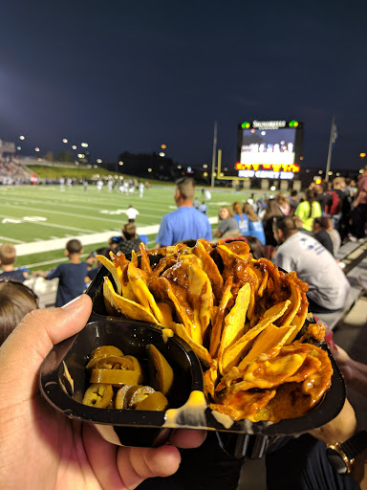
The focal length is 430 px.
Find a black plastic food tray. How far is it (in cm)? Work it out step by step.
Location: (185, 385)
Edges: (48, 356), (326, 422)
Span in the image = √((326 − 48)² + (422 − 356)²) = 286 px
Actual span ≈ 17.8 cm
Distance from the camera = focal length × actual span ÷ span in the image = 430 × 17.8 ÷ 286 = 26.8 cm
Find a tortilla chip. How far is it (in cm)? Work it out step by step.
Location: (234, 322)
Edges: (219, 369), (248, 283)
Span in the image = √((248 − 219)² + (369 − 283)²) = 91 px
Actual span ≈ 6.1 cm
Distance from the camera = focal length × actual span ÷ span in the image = 430 × 6.1 ÷ 91 = 28.8 cm
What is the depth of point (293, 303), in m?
0.292
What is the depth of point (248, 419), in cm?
25.3
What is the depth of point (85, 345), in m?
0.300
